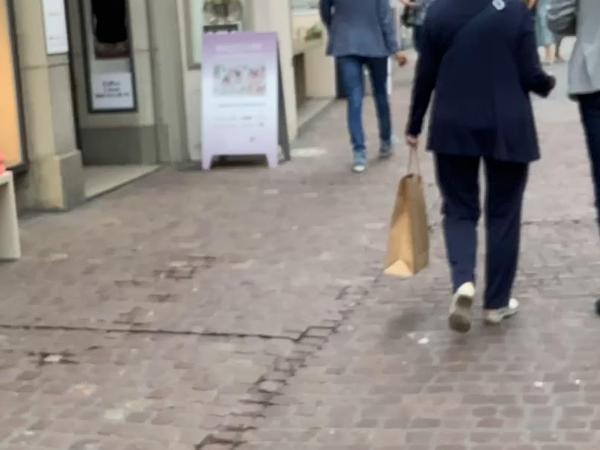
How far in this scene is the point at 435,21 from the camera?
466cm

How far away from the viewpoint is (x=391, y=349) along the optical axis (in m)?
4.65

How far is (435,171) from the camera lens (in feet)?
15.8

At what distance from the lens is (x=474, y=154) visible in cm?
471

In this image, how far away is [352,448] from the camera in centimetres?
375

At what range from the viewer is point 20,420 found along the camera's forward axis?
4.21 m
